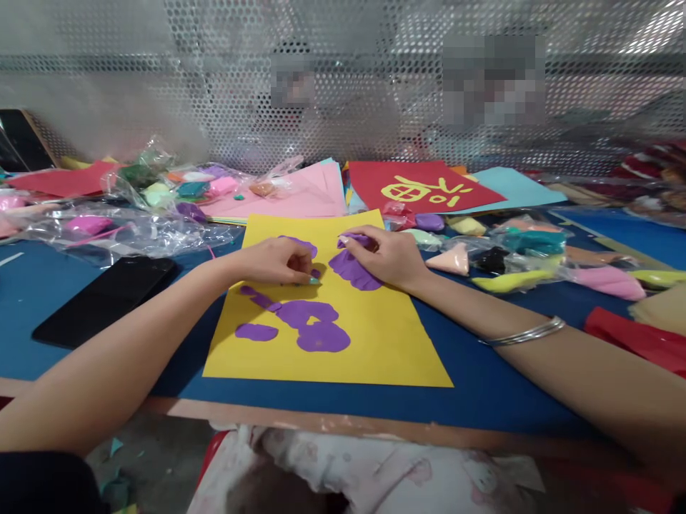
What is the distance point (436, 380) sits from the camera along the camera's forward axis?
0.217 meters

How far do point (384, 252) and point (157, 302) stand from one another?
0.762 feet

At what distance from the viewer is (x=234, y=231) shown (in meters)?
0.325

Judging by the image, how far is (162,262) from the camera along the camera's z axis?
25.3 centimetres

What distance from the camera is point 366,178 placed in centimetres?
52.4

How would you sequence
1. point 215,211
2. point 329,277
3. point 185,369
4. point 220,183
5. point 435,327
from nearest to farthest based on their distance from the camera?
point 185,369 → point 435,327 → point 329,277 → point 215,211 → point 220,183

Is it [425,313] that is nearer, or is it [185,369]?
[185,369]

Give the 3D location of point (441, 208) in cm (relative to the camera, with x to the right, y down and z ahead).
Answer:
(15.9, -10.9, 45.0)

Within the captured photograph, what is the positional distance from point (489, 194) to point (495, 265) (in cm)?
20.8

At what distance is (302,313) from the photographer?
0.242 meters

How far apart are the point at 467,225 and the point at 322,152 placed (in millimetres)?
416

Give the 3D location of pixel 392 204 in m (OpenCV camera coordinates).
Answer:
(0.076, -0.112, 0.403)

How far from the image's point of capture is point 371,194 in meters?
0.479

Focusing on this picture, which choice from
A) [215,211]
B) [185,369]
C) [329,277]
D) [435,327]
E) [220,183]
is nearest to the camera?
[185,369]

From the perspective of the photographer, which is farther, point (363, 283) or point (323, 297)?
point (363, 283)

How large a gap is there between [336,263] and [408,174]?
1.163ft

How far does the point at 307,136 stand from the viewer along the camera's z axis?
57.9 centimetres

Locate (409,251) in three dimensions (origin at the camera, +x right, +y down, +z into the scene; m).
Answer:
(0.069, -0.008, 0.279)

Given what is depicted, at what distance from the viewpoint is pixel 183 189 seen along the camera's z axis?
0.379 metres

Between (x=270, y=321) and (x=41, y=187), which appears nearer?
(x=270, y=321)

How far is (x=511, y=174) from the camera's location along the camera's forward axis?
0.528 m

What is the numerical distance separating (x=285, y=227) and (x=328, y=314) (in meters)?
0.195

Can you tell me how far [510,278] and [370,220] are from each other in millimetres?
186
